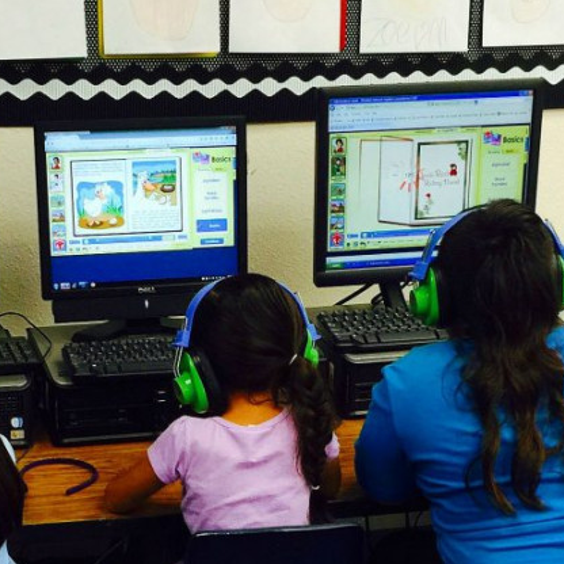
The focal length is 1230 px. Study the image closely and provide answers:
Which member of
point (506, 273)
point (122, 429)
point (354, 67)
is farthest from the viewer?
point (354, 67)

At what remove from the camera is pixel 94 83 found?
2504 mm

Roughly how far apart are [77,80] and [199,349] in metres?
0.85

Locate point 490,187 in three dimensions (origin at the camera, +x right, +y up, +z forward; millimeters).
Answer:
(412, 187, 2458)

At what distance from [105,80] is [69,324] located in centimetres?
51

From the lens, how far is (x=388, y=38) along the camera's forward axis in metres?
2.63

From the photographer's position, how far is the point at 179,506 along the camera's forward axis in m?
1.94

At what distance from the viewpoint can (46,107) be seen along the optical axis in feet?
8.18

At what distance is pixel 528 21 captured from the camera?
2692 millimetres

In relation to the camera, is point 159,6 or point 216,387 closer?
point 216,387

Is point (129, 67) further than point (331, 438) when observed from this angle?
Yes

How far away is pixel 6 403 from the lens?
6.79 ft

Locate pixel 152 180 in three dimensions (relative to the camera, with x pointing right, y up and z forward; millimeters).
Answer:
(-241, 188, 2272)

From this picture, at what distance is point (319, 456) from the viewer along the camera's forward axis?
6.25 ft

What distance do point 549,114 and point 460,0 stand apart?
34 cm

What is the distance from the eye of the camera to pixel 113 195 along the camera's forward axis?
2.26m

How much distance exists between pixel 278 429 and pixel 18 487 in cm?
40

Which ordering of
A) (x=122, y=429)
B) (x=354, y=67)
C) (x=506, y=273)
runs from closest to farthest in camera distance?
(x=506, y=273) → (x=122, y=429) → (x=354, y=67)

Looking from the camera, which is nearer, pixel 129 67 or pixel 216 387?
pixel 216 387

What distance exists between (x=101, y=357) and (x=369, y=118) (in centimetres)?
68

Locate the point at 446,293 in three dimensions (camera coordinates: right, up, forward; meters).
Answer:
(0.25, -0.02, 1.89)

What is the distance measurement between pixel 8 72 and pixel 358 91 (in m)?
0.71

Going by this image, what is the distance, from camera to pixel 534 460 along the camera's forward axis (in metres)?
1.78
